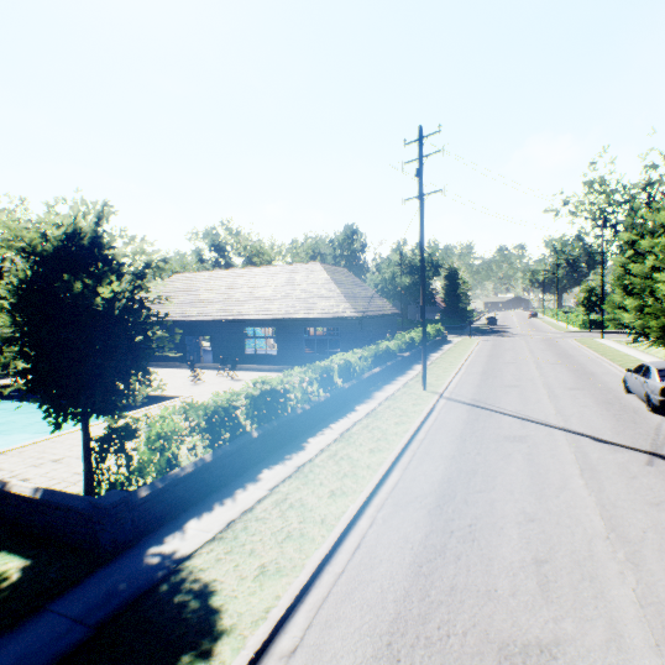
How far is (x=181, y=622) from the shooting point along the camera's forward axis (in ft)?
17.2

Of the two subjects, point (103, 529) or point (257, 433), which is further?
point (257, 433)

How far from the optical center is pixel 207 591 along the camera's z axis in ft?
18.9

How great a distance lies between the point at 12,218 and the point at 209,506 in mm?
9675

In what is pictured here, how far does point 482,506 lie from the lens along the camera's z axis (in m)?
7.91

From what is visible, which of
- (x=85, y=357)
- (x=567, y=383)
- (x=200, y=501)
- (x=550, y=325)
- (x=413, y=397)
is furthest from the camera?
(x=550, y=325)

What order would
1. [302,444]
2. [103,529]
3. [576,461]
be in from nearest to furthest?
[103,529] → [576,461] → [302,444]

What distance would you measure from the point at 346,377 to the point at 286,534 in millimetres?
10973

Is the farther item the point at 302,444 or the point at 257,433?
the point at 302,444

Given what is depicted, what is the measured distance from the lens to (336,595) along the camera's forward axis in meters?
5.70

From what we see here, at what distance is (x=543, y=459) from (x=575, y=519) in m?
3.00

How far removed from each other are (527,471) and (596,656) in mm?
5250

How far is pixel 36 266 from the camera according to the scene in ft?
27.7

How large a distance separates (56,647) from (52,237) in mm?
6681

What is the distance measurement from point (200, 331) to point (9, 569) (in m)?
25.7

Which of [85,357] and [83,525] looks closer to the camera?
[83,525]

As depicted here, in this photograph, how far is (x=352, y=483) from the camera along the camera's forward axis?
8.98m

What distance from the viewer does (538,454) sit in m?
10.4

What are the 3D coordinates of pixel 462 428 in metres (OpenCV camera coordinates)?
(4.35, 3.20, 12.94)

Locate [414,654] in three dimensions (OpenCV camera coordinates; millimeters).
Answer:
(982, 3818, 4647)

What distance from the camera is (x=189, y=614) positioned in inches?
211

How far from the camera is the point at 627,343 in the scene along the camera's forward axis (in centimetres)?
3434

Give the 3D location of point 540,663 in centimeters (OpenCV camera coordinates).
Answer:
(238, 378, 442)
